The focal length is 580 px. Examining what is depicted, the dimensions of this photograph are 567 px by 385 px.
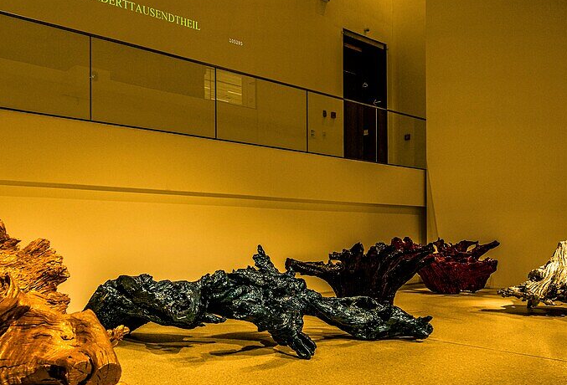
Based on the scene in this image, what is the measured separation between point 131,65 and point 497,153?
14.0 feet

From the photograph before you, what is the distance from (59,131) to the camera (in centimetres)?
403

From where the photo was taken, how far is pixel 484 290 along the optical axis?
21.6 feet

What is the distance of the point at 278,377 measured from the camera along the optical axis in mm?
2447

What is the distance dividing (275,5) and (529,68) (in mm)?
3356

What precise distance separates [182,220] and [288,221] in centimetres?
138

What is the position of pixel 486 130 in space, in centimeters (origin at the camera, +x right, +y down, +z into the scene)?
(234, -73, 692)

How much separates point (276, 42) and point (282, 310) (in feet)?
18.7

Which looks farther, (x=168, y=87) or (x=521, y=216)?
(x=521, y=216)

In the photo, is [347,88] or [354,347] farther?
[347,88]

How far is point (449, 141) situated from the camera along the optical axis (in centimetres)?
727

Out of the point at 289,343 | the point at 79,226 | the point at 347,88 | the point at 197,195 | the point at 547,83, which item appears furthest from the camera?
the point at 347,88

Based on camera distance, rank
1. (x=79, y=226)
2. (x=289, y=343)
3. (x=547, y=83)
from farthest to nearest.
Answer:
(x=547, y=83) > (x=79, y=226) > (x=289, y=343)

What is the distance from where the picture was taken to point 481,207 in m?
6.97

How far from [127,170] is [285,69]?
4194mm

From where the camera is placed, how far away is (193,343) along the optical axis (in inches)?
126

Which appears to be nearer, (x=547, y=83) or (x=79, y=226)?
(x=79, y=226)

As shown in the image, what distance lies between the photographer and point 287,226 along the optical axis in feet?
19.4

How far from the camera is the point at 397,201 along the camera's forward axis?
728cm

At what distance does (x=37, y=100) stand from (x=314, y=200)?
310cm

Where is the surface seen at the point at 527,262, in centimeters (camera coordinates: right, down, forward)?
(264, 75, 660)

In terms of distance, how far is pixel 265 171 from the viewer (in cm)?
566

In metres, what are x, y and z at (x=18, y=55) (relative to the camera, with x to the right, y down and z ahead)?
(-2.05, -1.06, 4.27)
